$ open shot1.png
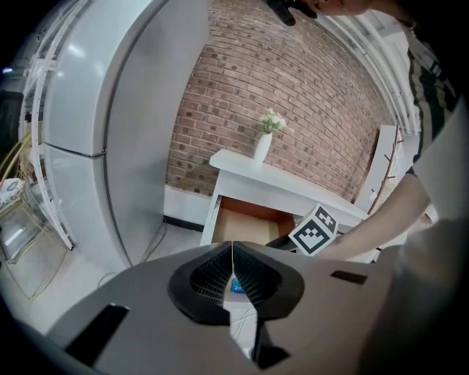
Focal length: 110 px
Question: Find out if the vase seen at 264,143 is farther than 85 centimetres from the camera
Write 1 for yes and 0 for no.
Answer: 0

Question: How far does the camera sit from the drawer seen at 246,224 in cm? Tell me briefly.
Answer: Approximately 43.8 centimetres.

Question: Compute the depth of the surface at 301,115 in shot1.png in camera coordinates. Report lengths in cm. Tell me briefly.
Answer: Close to 69.4 centimetres.

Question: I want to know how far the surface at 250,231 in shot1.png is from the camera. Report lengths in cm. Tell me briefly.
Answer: 42.0 centimetres from the camera.

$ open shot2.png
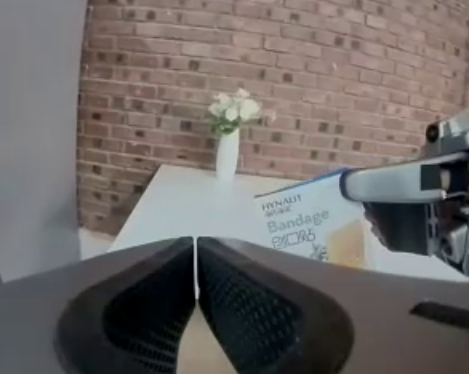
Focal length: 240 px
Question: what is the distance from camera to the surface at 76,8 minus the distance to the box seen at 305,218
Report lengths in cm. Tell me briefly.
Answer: My estimate is 33.9 centimetres.

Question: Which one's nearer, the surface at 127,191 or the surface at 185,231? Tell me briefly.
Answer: Looks like the surface at 185,231.

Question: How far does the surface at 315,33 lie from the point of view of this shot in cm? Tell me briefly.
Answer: The camera is 82.2 centimetres from the surface at 315,33.

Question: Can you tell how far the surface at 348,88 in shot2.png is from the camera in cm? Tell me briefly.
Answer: I'd say 93.2 centimetres.

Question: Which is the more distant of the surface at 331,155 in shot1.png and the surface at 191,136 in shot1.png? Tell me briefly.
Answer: The surface at 331,155 in shot1.png is the farther one.

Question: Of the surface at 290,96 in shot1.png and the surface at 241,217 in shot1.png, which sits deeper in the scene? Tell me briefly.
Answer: The surface at 290,96 in shot1.png.

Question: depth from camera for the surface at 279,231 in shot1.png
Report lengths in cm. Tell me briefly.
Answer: Looks like 45.5 centimetres.

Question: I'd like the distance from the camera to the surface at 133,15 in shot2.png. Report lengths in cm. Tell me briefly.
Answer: About 70.2 centimetres from the camera.

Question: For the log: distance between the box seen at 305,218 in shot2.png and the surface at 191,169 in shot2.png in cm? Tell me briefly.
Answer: 79.8 centimetres

